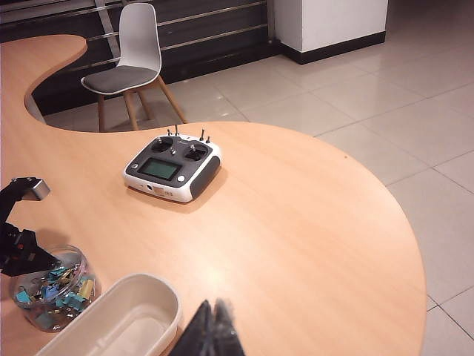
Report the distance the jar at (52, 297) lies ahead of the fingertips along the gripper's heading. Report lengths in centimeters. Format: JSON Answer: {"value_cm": 22.2}
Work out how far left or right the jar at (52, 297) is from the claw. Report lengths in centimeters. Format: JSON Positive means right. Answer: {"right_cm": -23.8}
